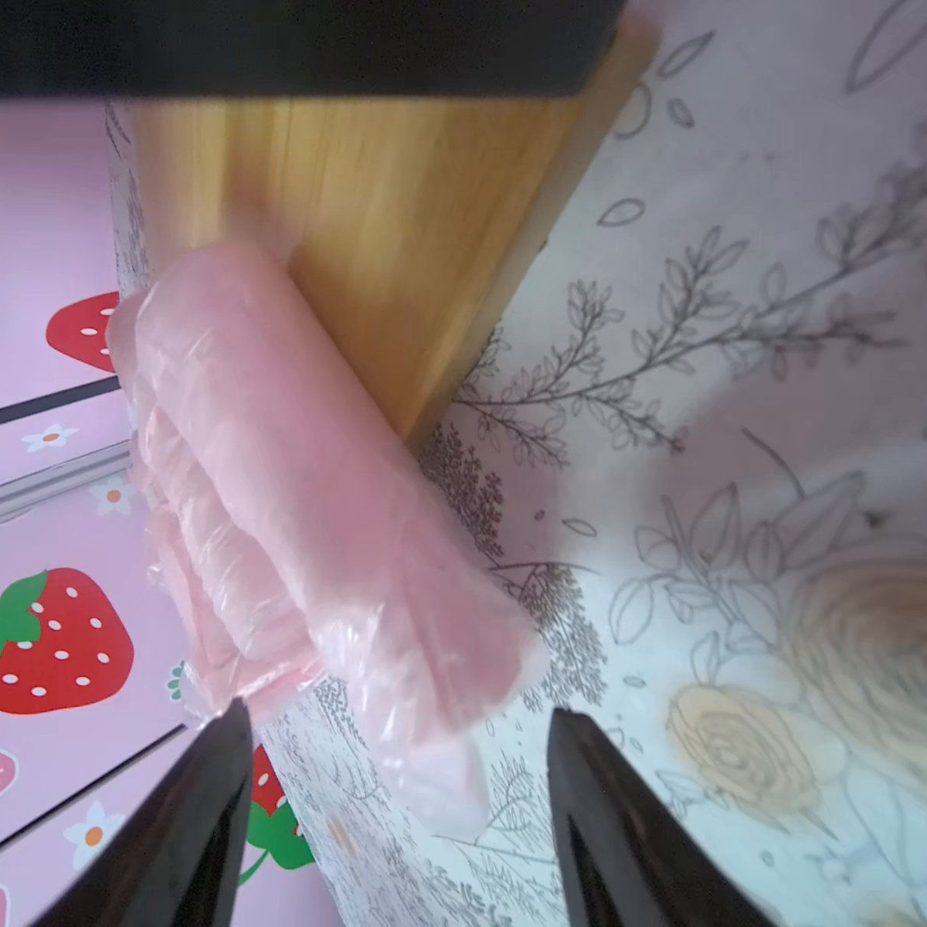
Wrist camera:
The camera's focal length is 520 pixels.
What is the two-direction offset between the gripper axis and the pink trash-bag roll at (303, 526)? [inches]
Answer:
Left by 0.8 in; up by 0.8 in
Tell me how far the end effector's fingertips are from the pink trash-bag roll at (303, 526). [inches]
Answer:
About 1.9 in
